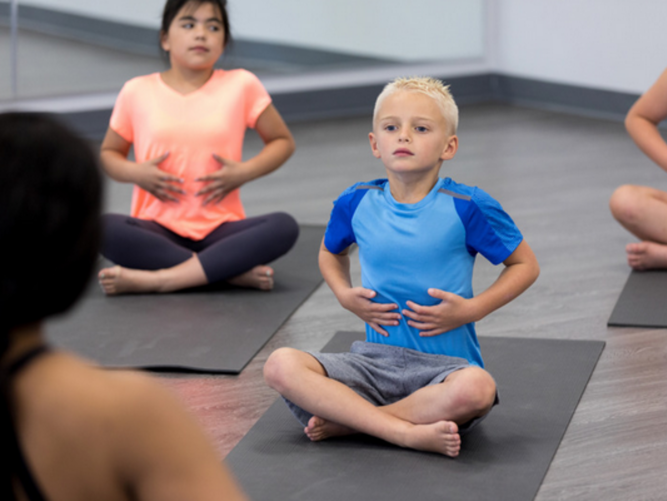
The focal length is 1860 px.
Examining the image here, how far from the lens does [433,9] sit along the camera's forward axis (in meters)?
10.4

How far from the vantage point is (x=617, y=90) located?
930 cm

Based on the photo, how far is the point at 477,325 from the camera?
455 centimetres

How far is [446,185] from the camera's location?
345cm

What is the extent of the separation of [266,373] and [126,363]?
0.90m

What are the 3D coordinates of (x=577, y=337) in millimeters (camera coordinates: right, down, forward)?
(569, 203, 4333)

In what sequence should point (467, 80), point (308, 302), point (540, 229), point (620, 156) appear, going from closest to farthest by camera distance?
1. point (308, 302)
2. point (540, 229)
3. point (620, 156)
4. point (467, 80)

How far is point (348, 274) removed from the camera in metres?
3.62

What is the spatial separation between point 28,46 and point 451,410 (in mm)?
6129

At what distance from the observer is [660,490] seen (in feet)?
9.81

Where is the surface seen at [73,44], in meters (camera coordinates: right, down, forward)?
(-1.27, -1.00, 9.08)

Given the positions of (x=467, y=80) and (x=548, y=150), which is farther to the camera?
(x=467, y=80)

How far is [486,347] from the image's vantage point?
4.24 m

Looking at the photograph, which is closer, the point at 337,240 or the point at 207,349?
the point at 337,240

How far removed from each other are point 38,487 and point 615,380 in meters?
2.54

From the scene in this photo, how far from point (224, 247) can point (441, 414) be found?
6.27 feet

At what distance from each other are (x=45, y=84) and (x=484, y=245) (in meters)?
6.09

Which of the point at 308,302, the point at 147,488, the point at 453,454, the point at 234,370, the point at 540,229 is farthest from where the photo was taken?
the point at 540,229

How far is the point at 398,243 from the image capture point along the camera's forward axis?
3.41 m

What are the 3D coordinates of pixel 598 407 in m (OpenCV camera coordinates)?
(0.52, 0.31, 3.62)

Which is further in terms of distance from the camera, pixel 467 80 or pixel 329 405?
pixel 467 80

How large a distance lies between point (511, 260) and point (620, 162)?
176 inches

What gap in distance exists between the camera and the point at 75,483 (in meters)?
1.46
